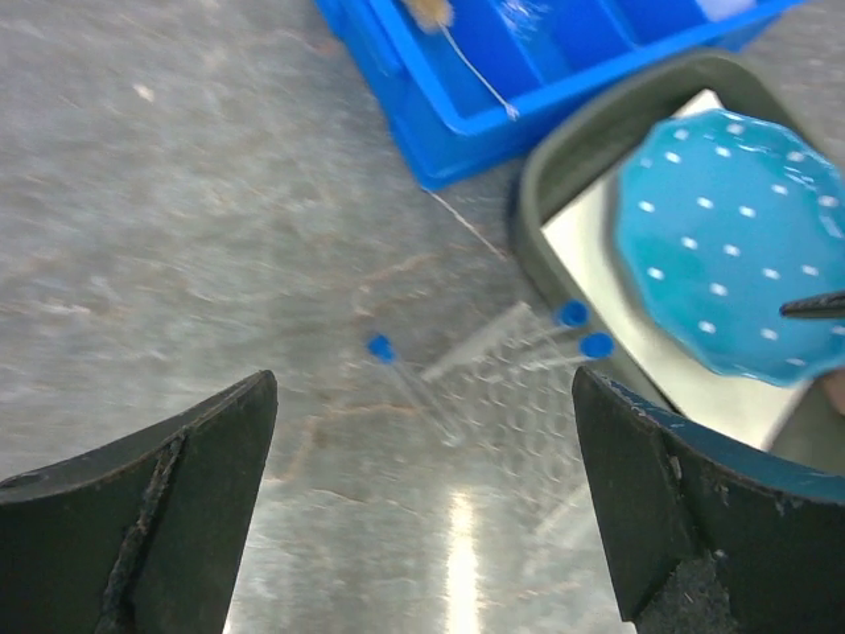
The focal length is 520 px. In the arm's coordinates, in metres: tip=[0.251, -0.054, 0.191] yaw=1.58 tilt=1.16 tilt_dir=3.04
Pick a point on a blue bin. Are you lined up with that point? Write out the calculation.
Blue bin: pixel (549, 53)
Spot straight below the gripper: (358, 424)
Error right in the image: about 0.143 m
Error up in the image: about 0.295 m
Image right, in the arm's axes = (cos(yaw), sin(yaw)) = (cos(1.58), sin(1.58)) = (-0.009, 1.000)
Image up, in the arm's axes = (-sin(yaw), cos(yaw)) = (-1.000, -0.009)
Move = error right * image right + error up * image up = 0.143 * (-0.009, 1.000) + 0.295 * (-1.000, -0.009) = (-0.296, 0.140) m
Goal = tip + move = (0.251, -0.054) + (-0.296, 0.140) = (-0.045, 0.086) m
Distance to move = sqrt((-0.296)^2 + 0.140^2) = 0.327 m
Lined up (within 0.02 m)? 0.327 >= 0.02, so no
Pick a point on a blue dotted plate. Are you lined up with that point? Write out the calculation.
Blue dotted plate: pixel (729, 234)
Spot straight below the gripper: (358, 424)
Error right in the image: about 0.249 m
Error up in the image: about 0.130 m
Image right, in the arm's axes = (cos(yaw), sin(yaw)) = (cos(1.58), sin(1.58)) = (-0.009, 1.000)
Image up, in the arm's axes = (-sin(yaw), cos(yaw)) = (-1.000, -0.009)
Move = error right * image right + error up * image up = 0.249 * (-0.009, 1.000) + 0.130 * (-1.000, -0.009) = (-0.132, 0.248) m
Goal = tip + move = (0.251, -0.054) + (-0.132, 0.248) = (0.119, 0.194) m
Distance to move = sqrt((-0.132)^2 + 0.248^2) = 0.281 m
Lined up (within 0.02 m)? 0.281 >= 0.02, so no
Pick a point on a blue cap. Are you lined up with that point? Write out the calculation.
Blue cap: pixel (597, 346)
Spot straight below the gripper: (358, 424)
Error right in the image: about 0.115 m
Error up in the image: about 0.036 m
Image right, in the arm's axes = (cos(yaw), sin(yaw)) = (cos(1.58), sin(1.58)) = (-0.009, 1.000)
Image up, in the arm's axes = (-sin(yaw), cos(yaw)) = (-1.000, -0.009)
Move = error right * image right + error up * image up = 0.115 * (-0.009, 1.000) + 0.036 * (-1.000, -0.009) = (-0.037, 0.115) m
Goal = tip + move = (0.251, -0.054) + (-0.037, 0.115) = (0.214, 0.061) m
Distance to move = sqrt((-0.037)^2 + 0.115^2) = 0.121 m
Lined up (within 0.02 m)? 0.121 >= 0.02, so no
